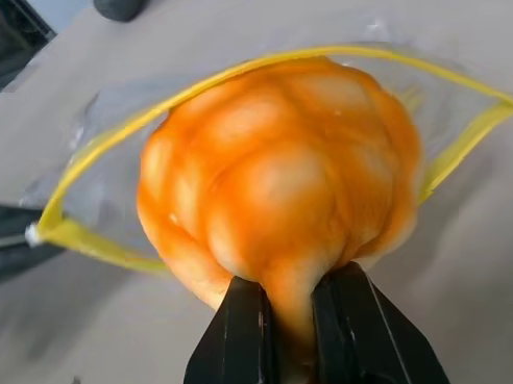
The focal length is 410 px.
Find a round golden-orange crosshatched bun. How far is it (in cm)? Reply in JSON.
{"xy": [281, 176], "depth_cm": 7.2}
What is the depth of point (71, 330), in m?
0.207
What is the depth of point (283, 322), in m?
0.074
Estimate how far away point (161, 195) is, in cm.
9.4
